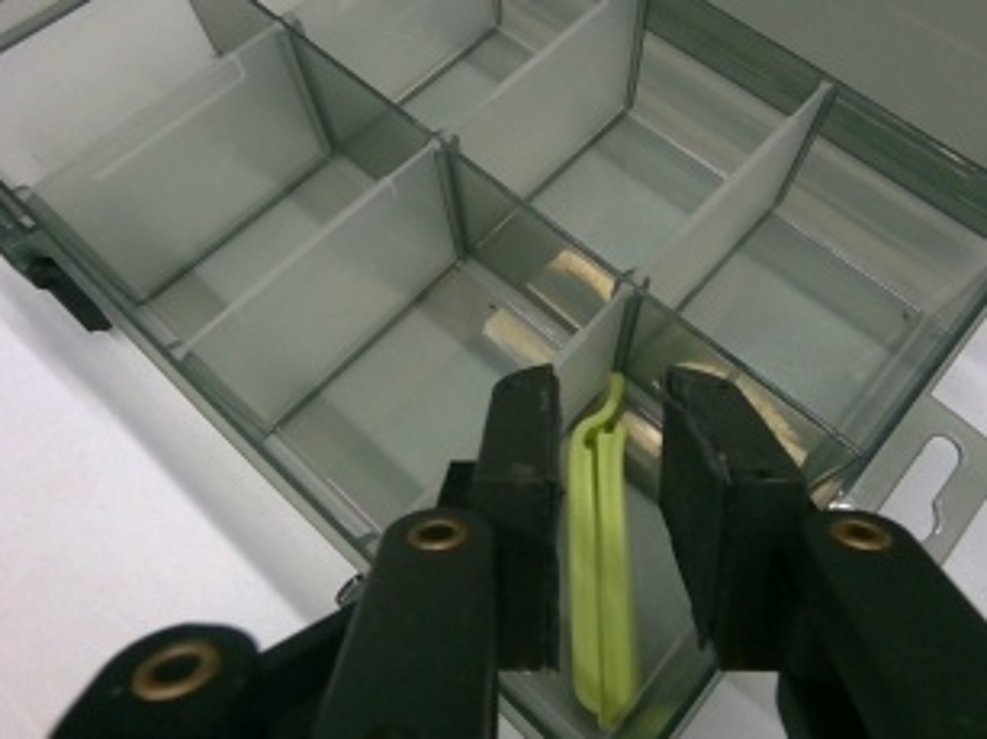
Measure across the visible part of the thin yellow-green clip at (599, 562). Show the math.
Physical span ≈ 5.9 cm
Endpoints: (593, 416), (607, 728)
Apparent span = sqrt((607 - 593)^2 + (728 - 416)^2) = 312 px
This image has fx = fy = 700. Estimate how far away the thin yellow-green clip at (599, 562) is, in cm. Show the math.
Depth = focal length * physical span / apparent span = 700 * 5.9 / 312 = 13.2 cm
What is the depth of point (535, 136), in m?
0.161
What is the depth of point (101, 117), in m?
0.178
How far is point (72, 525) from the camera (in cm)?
14.6
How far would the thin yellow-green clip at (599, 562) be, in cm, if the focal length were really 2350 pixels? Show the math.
Depth = focal length * physical span / apparent span = 2350 * 5.9 / 312 = 44.4 cm
